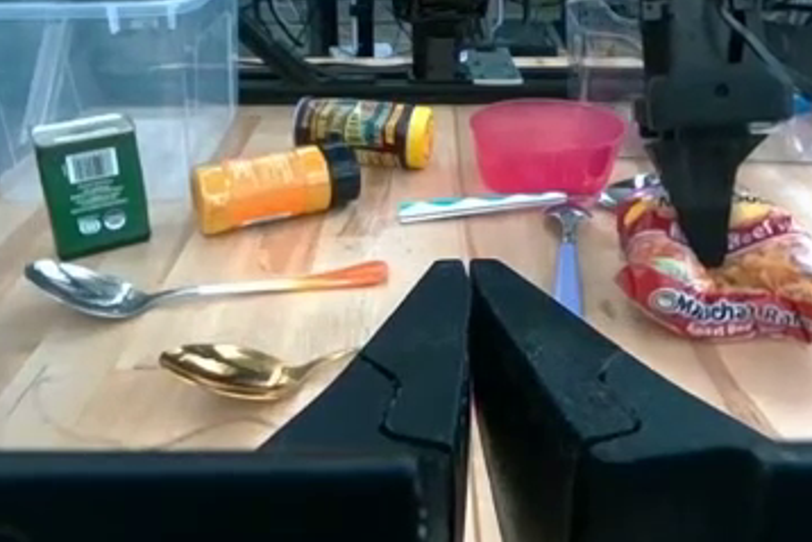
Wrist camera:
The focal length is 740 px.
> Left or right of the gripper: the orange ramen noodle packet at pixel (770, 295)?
right
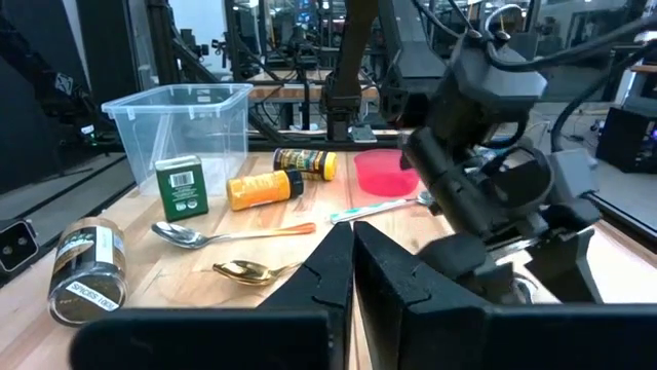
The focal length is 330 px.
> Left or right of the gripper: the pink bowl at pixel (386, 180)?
right
